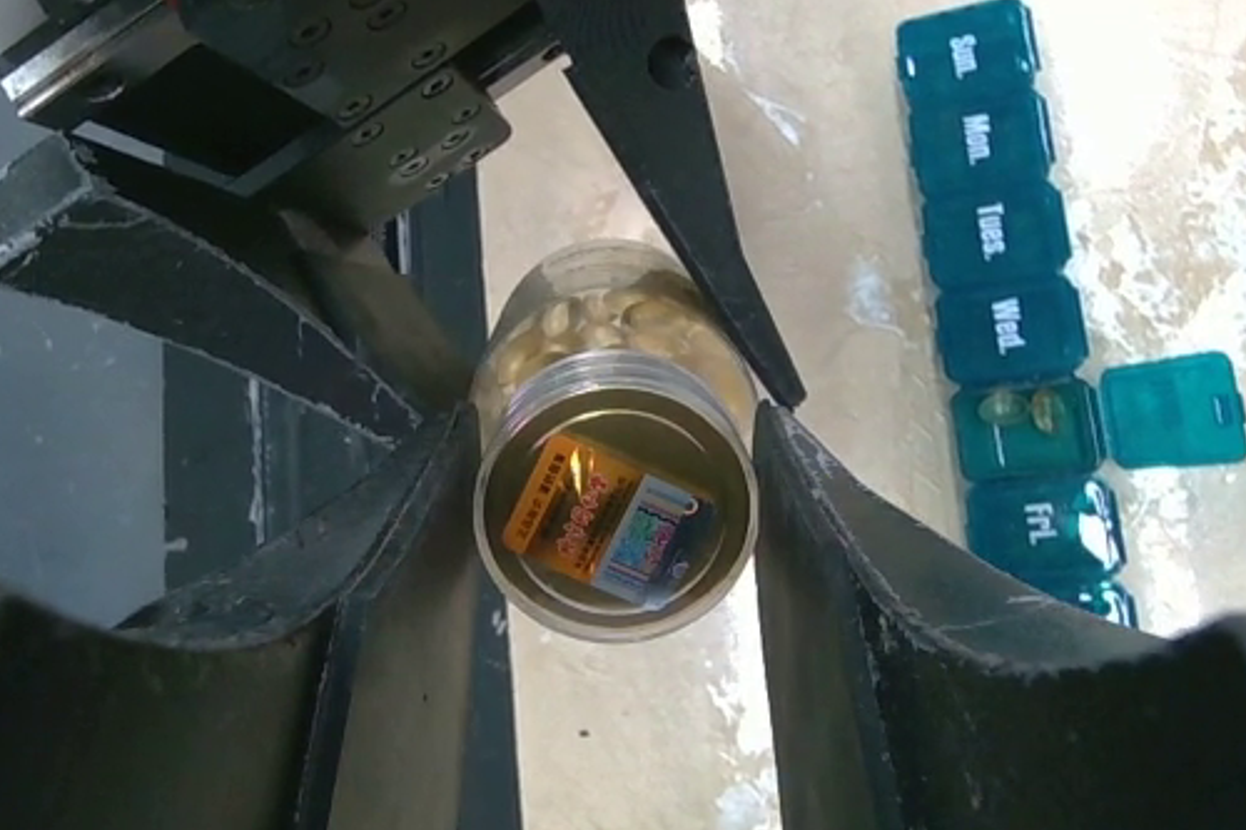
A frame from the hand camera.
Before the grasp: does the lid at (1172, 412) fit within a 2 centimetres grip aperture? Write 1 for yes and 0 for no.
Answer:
0
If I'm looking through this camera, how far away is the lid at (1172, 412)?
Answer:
252 millimetres.
